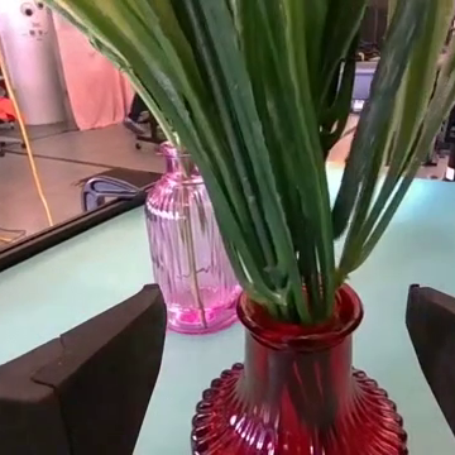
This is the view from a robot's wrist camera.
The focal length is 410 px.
- When the pink vase at (194, 276) is pulled away from the red vase at (290, 405), which side of the pink vase at (194, 276) goes first, left or right?
A) right
B) left
- B
- Does nudging the red vase at (290, 405) on its left side, as the camera sees it, move it closer or farther, relative to the pink vase at (194, 276)?
A) farther
B) closer
- A
